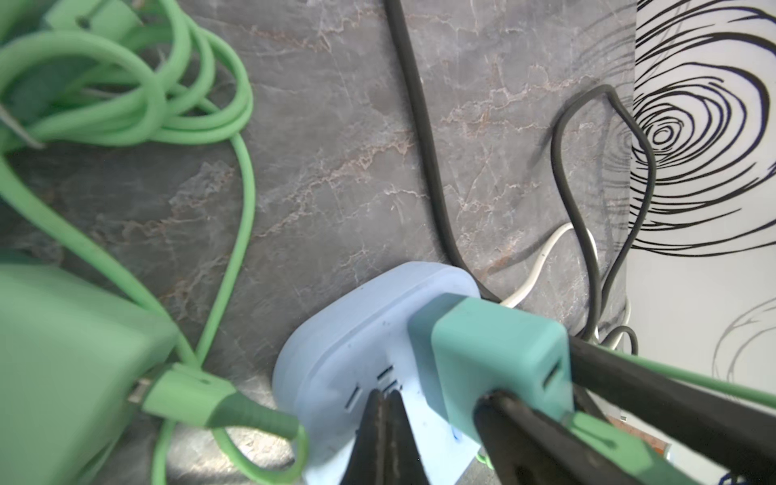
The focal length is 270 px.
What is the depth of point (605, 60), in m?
0.272
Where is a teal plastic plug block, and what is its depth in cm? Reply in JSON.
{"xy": [483, 347], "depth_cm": 7.9}
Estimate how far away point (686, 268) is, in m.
0.359
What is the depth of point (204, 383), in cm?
6.7
